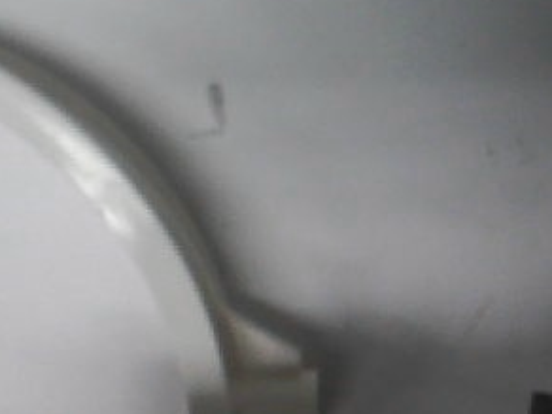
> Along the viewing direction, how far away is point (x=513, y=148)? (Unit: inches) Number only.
5.8
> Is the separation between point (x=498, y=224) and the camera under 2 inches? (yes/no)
No.
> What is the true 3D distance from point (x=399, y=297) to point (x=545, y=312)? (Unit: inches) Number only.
0.9
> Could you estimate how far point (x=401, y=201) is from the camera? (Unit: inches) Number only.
5.8
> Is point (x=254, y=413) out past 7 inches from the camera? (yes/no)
No.
